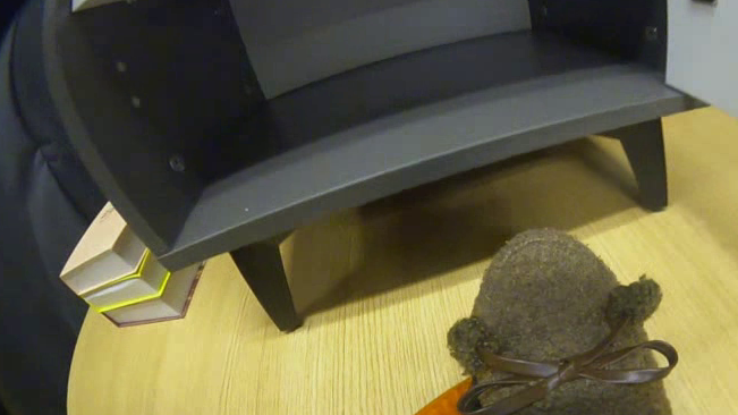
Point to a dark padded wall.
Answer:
(3, 181)

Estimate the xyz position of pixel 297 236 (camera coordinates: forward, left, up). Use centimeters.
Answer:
(35.8, 7.1, -3.1)

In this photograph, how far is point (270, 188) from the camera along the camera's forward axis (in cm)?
20.3

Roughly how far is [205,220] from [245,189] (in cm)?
3.2

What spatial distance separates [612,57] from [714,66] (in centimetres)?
12.0

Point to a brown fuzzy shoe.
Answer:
(561, 340)

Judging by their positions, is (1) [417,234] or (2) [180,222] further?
(1) [417,234]

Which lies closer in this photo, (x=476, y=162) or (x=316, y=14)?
(x=476, y=162)

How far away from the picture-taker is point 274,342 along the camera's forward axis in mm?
265

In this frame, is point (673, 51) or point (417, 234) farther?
point (417, 234)

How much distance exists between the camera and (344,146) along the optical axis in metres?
0.215

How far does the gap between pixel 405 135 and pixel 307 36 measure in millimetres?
272

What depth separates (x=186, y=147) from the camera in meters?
0.240

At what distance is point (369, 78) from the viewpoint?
1.089 feet

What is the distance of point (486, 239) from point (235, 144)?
0.743 feet

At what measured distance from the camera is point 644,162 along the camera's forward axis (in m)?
0.203

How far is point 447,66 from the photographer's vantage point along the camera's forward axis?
294 millimetres

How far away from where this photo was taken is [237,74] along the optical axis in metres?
0.359

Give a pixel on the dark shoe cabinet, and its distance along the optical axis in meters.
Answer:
(383, 147), 0.195 meters

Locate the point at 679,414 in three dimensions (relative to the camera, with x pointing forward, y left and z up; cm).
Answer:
(11.0, -14.8, -12.4)
